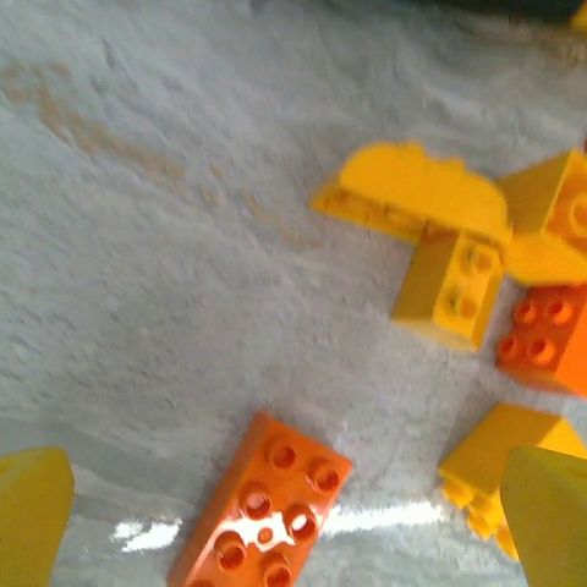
[request] If the yellow brick near (571, 208) were pushed to the right in the image, would it end up nearer the photo's centre?
[reply] No.
[request] If the yellow brick near (571, 208) were nudged away from the picture's centre line, which way would it travel, right or left?
[reply] Right.
